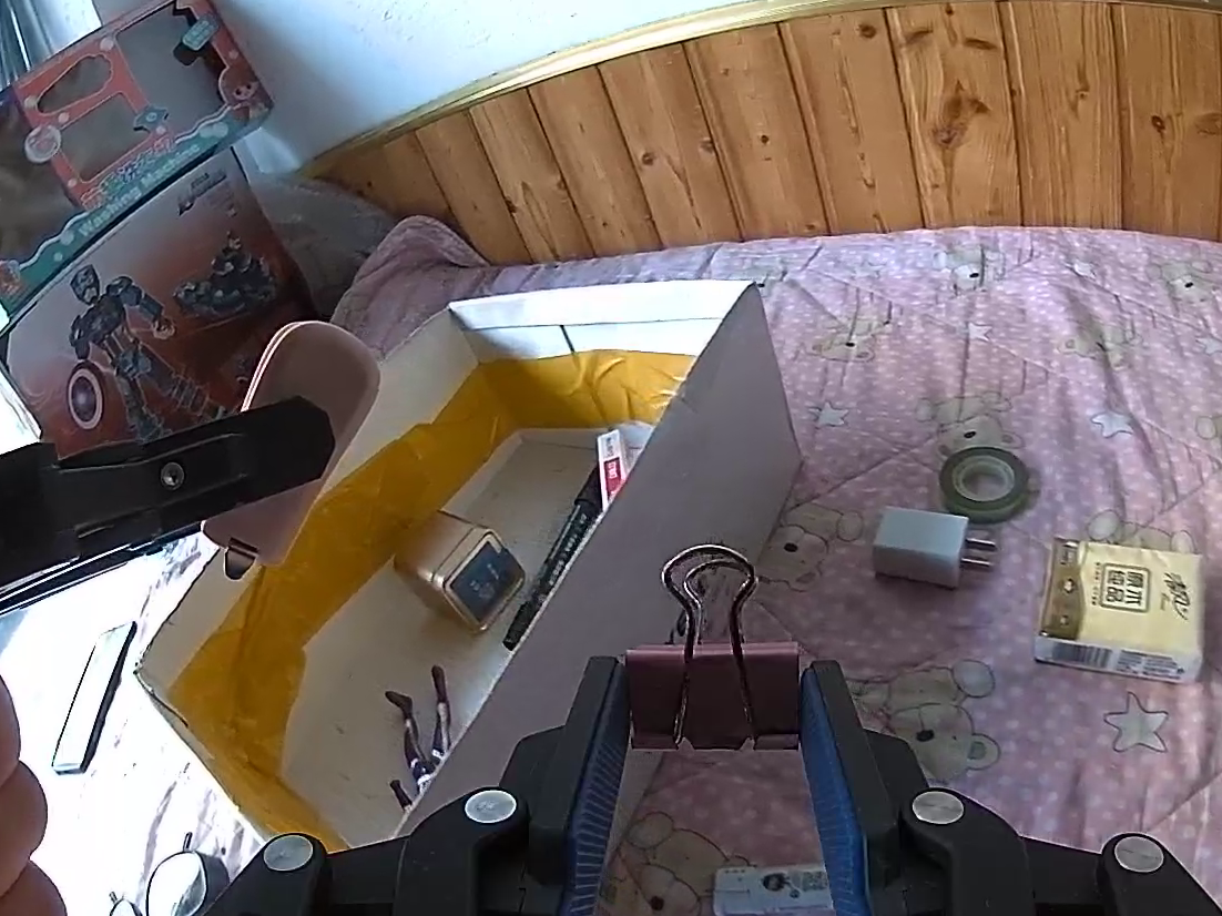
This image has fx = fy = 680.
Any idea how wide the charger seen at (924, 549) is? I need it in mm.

34

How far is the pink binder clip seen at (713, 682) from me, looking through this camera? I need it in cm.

12.1

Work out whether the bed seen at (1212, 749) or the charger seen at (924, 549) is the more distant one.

charger

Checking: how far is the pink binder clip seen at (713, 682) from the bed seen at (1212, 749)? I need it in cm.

23.1

